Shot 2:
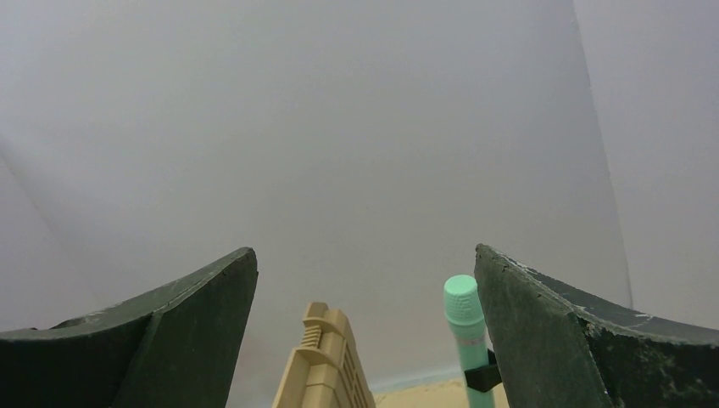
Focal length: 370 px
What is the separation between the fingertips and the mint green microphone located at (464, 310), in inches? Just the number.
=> 10.3
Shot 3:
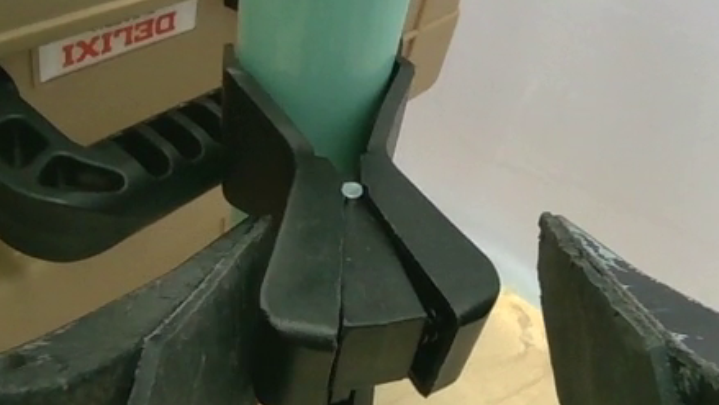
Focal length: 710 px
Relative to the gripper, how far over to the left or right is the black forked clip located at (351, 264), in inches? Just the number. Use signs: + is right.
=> -0.3
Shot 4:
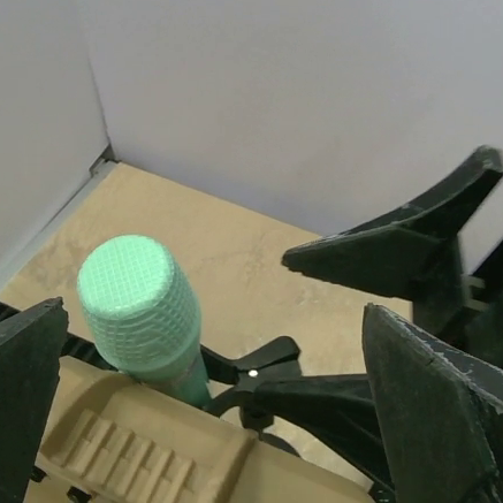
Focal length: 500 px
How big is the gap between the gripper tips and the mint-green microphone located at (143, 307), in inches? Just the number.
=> 1.4
